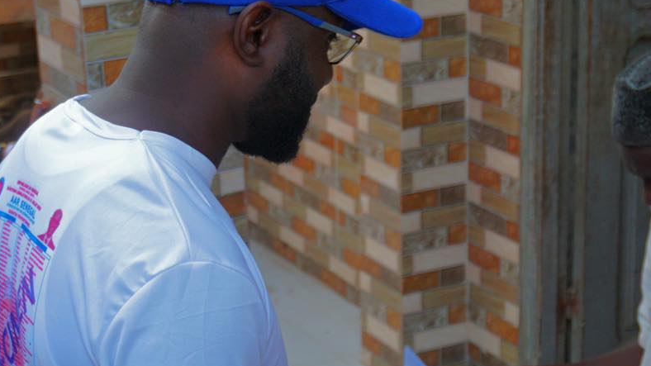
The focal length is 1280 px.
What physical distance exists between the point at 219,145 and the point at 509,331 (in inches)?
108

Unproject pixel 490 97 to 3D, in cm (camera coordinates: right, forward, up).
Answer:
(56, 432, 29)

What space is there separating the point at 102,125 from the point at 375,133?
9.20 feet

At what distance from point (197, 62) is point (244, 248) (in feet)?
0.94

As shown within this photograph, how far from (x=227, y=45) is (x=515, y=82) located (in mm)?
2470

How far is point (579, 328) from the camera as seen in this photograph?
14.1 ft

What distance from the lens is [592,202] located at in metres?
4.21

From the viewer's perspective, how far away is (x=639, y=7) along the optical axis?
4096 mm

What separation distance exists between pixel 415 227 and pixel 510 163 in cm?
45

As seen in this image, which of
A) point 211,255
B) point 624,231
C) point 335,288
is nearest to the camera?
point 211,255

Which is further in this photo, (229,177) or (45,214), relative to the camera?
(229,177)

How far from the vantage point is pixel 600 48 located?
13.4 feet

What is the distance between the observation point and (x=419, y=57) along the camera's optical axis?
4.33 metres

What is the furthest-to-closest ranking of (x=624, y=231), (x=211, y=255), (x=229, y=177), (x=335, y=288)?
1. (x=335, y=288)
2. (x=624, y=231)
3. (x=229, y=177)
4. (x=211, y=255)

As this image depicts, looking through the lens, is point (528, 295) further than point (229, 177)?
Yes

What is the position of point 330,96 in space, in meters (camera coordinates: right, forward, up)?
(0.02, 5.24, 0.35)

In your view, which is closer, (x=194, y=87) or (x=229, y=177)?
(x=194, y=87)

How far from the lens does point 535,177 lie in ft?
13.7

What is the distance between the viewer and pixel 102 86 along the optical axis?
3374mm

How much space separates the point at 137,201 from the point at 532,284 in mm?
2780

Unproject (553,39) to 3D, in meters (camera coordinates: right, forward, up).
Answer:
(0.72, 4.04, 0.45)

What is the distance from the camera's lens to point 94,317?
1619mm

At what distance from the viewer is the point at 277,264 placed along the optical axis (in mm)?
6093
